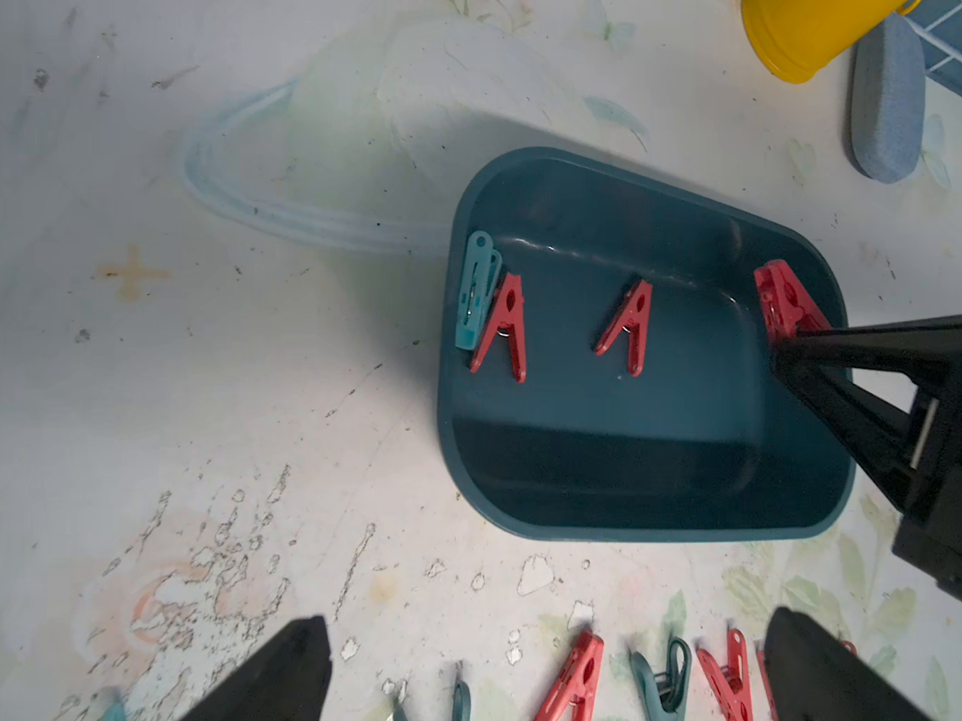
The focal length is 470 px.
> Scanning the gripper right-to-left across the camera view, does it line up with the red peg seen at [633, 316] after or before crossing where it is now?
before
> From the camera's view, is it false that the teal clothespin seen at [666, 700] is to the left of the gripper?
yes
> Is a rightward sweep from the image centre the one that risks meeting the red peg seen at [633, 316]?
yes
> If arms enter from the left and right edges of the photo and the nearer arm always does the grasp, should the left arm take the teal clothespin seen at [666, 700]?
no
